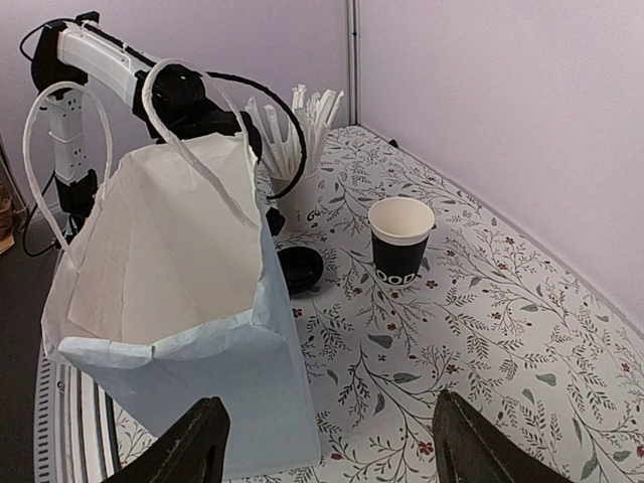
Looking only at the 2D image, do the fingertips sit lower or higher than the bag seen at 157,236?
In the 2D image, the fingertips appear lower than the bag seen at 157,236.
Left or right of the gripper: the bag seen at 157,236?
Left, no doubt.
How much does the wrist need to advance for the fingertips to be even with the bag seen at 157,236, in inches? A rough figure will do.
Approx. 8 in.
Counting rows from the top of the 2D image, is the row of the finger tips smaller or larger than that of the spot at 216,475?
The row number is smaller for the finger tips.
